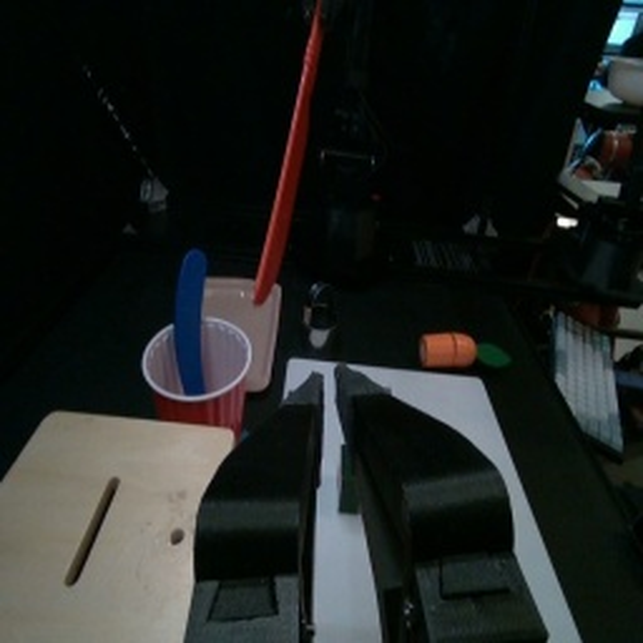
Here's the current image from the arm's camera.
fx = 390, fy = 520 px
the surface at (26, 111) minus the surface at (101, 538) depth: 30.1 cm
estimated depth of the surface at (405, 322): 65.6 cm
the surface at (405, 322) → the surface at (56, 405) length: 50.6 cm
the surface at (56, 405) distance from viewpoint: 46.0 cm
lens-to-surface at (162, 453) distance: 27.7 cm
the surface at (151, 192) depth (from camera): 85.2 cm
